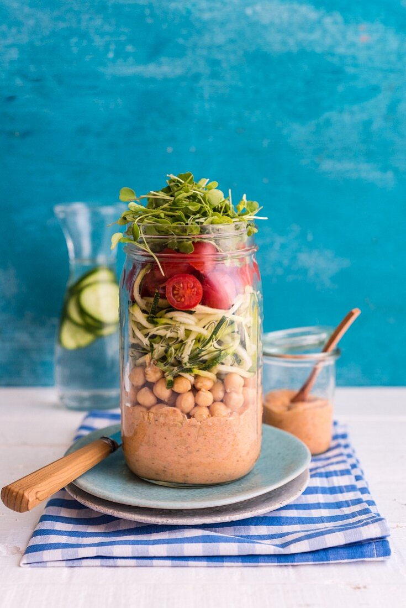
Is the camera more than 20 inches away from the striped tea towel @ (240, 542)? yes
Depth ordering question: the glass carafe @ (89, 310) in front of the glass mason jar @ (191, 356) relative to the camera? no
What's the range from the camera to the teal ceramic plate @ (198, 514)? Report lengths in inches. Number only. 26.0
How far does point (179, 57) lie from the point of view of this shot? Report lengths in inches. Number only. 38.2
